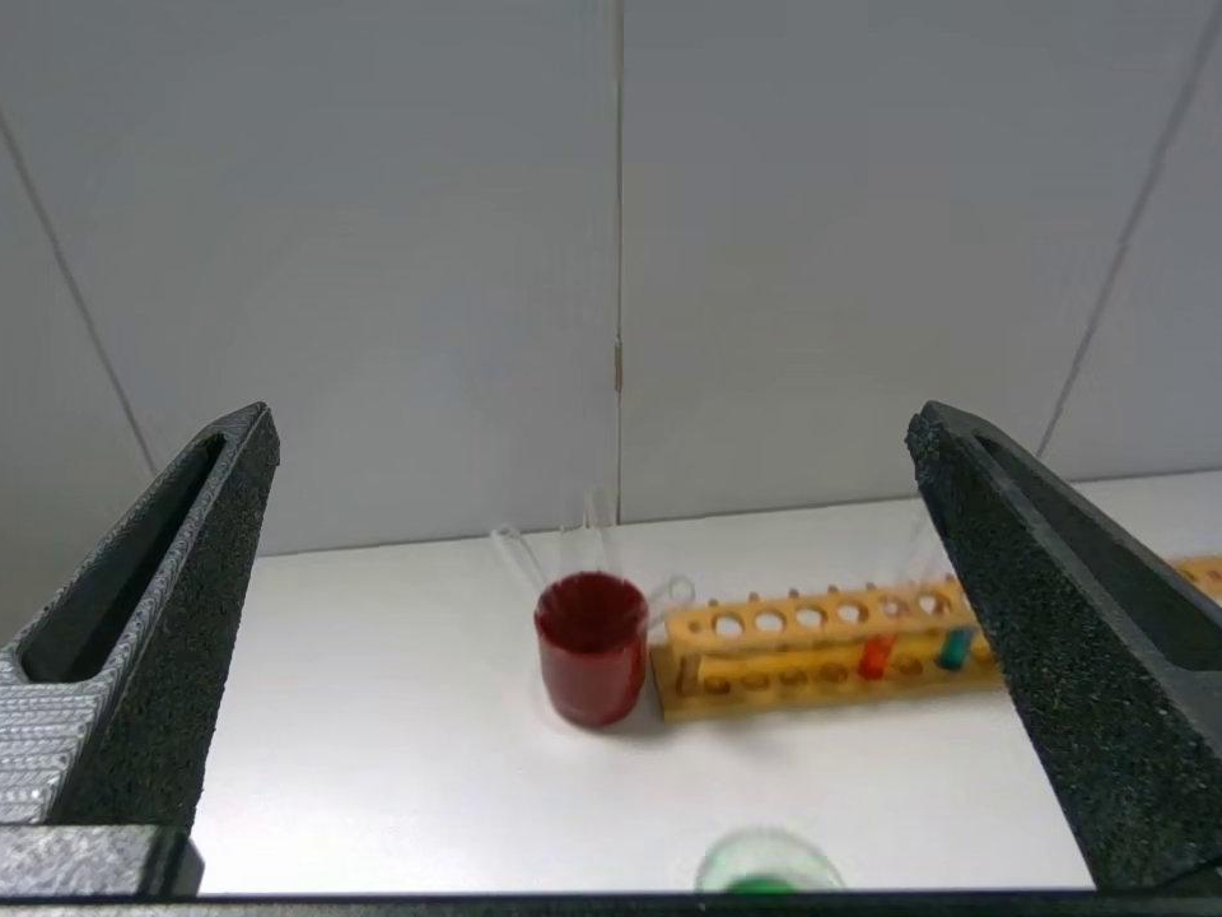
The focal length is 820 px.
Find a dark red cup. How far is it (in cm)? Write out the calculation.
Pixel: (589, 606)
Edge pixels: (591, 572), (591, 726)
Size in the image = 726 - 572 = 154 px
Real size ~ 11.2 cm
Depth = focal length * real size / size in the image = 820 * 11.2 / 154 = 59.6 cm
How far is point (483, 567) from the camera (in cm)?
75.3
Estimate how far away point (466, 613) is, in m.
0.71
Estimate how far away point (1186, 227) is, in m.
0.62
